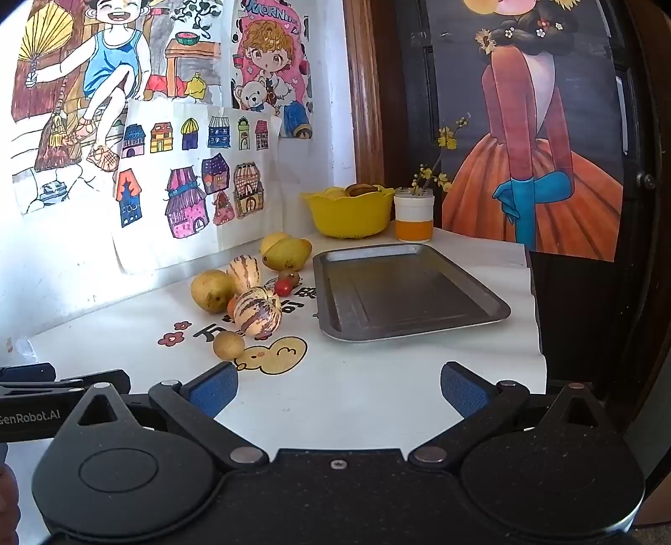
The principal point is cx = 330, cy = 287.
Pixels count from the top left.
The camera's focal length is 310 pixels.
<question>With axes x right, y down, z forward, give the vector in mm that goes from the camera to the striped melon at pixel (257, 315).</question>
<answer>-76, 24, 286</answer>
